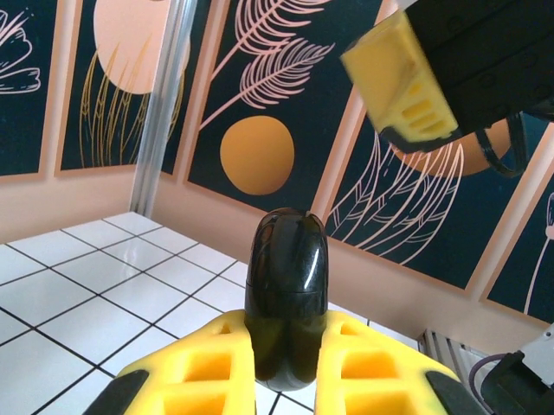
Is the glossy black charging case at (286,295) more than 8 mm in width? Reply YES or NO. YES.
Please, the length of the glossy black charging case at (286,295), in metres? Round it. Roughly 0.05 m at its longest.
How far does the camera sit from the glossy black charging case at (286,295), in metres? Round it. About 0.08 m from the camera.
